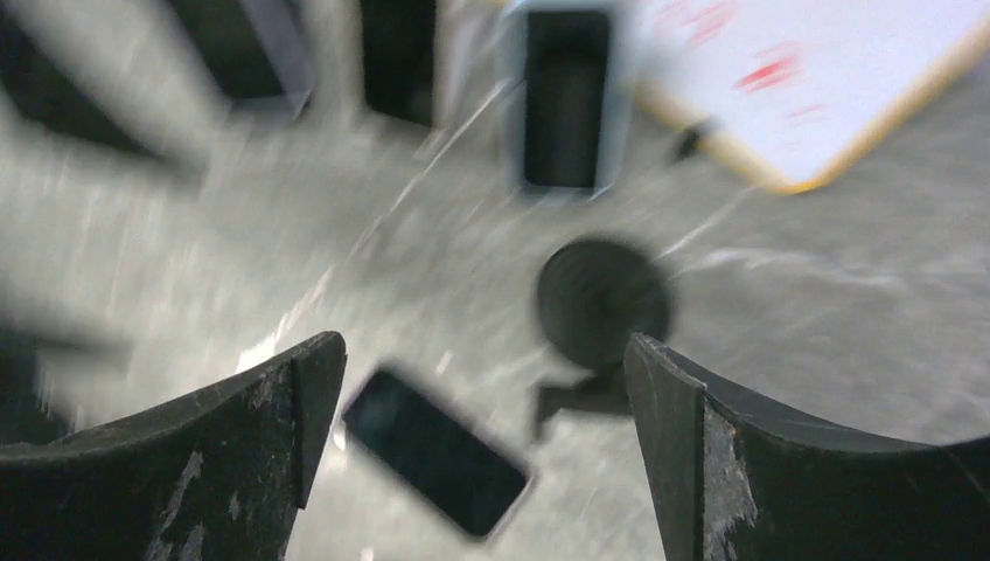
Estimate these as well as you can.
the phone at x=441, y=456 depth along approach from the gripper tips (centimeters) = 6.4
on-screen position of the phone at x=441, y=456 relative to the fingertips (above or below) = below
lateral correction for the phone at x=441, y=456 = left
